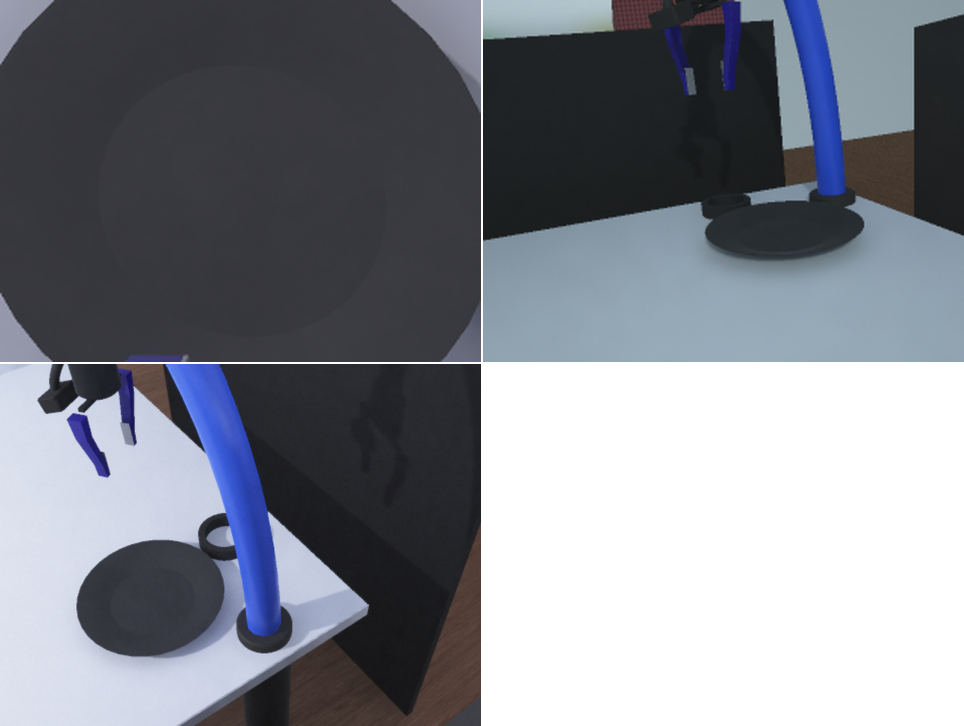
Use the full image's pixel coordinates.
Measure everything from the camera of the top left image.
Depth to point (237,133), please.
That's 13.2 inches.
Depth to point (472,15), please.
That's 11.9 inches.
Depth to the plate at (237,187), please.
That's 13.5 inches.
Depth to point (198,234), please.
That's 14.0 inches.
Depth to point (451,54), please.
That's 12.1 inches.
